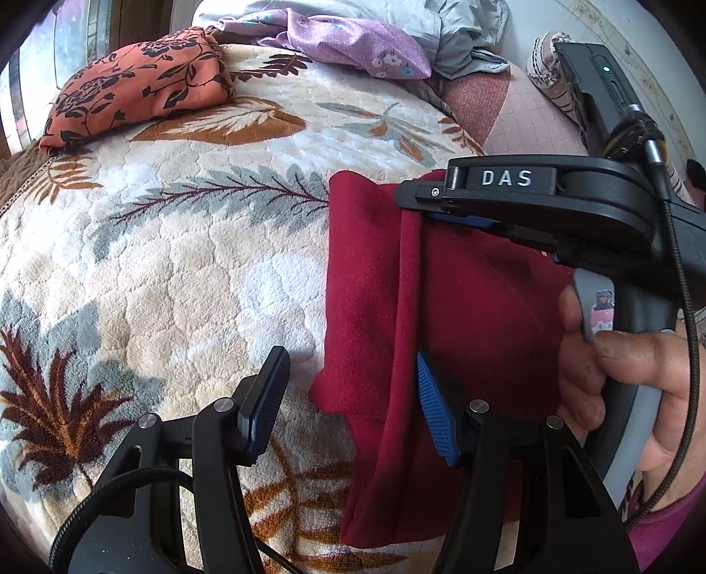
So how far away from us is pixel [242, 83] in this picture in mm? Return JSON.
Answer: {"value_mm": 253}
What depth does the camera see pixel [282, 311] at in mm? Return JSON.
Answer: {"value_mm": 134}
Pixel [453, 248] from pixel [322, 89], distance in mm? Return JSON.
Answer: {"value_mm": 291}
which is deeper pixel [490, 304] or pixel [549, 151]
Return JSON.
Answer: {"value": "pixel [549, 151]"}
What distance is pixel [453, 248] from the camera at in mm? Return JSON.
Answer: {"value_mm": 154}
Which one is farther, camera-wise: pixel [322, 89] or pixel [168, 368]? Return JSON.
Answer: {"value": "pixel [322, 89]"}
Based on this photo, what's the distance between pixel [168, 368] and pixel [490, 304] in mm? Return JSON.
Answer: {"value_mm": 170}
